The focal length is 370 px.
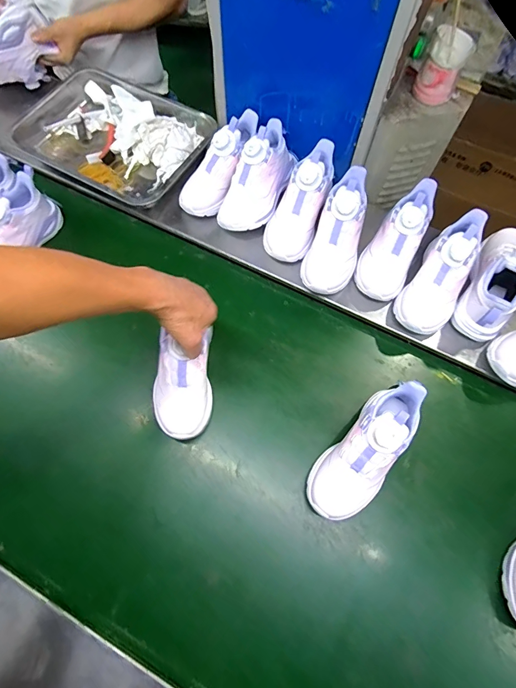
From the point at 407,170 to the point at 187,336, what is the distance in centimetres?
55.9

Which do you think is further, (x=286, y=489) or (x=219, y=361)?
(x=219, y=361)

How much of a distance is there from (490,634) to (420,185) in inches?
26.07

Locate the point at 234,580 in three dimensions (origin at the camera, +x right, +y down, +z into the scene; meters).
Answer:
(-0.032, 0.327, 0.505)

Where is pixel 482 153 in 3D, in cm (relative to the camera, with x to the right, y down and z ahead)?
(71.5, -60.6, 116.8)

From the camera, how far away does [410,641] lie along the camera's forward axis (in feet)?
1.596

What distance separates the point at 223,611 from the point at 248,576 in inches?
2.08

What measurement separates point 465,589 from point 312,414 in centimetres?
31.1

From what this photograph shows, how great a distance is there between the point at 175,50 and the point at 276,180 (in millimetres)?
1870

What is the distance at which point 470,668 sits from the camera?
47.6cm

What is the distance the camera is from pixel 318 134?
65.5 cm

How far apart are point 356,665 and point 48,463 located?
51.3cm

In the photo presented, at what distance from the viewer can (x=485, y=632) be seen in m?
0.487

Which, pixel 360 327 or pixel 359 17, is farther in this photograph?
pixel 360 327

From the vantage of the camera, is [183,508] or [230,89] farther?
[230,89]

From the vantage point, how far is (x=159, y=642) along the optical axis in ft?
1.547

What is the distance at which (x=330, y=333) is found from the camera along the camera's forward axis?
64.3cm

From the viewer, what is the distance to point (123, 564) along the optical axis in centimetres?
49.7

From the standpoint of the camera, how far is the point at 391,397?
20.41 inches

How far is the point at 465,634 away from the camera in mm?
487

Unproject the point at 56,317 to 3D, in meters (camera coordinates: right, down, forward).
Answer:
(-0.175, -0.023, 0.316)
